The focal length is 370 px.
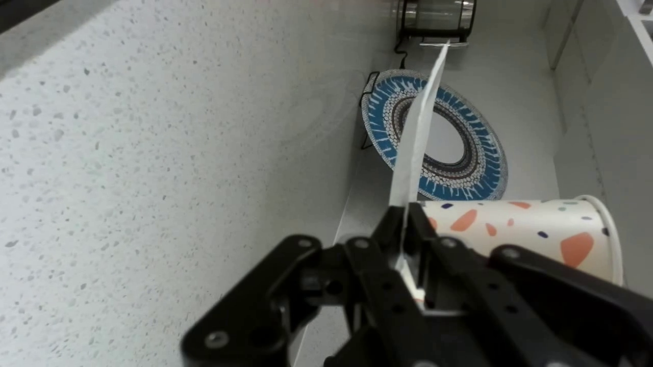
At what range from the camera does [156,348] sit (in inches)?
11.04

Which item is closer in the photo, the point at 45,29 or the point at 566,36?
the point at 45,29

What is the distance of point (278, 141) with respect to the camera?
44.1cm

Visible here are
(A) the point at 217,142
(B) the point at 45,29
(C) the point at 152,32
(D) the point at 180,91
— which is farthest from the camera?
(A) the point at 217,142

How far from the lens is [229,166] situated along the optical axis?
34.0 cm

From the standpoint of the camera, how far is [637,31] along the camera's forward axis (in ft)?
2.123

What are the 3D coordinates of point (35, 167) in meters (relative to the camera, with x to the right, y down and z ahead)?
(-0.134, -0.008, 0.171)

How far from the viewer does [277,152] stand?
442mm

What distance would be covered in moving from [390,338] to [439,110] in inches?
38.20

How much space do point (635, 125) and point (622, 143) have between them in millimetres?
41

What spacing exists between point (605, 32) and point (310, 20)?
748 millimetres

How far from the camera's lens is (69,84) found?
0.180 meters

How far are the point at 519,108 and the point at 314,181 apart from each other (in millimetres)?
802

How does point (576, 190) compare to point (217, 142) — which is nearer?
point (217, 142)

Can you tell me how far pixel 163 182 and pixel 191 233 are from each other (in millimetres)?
57

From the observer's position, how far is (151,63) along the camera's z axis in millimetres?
230

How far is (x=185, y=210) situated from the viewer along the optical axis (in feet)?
0.945

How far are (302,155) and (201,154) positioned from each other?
0.241 meters

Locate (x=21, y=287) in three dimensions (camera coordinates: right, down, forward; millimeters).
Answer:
(-143, 48, 175)

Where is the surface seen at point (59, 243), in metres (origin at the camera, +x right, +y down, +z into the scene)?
(-0.136, 0.030, 0.189)

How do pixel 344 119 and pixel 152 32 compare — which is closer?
pixel 152 32

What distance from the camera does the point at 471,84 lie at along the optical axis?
1.193m

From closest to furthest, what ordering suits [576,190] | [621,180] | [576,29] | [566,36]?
[621,180], [576,190], [576,29], [566,36]
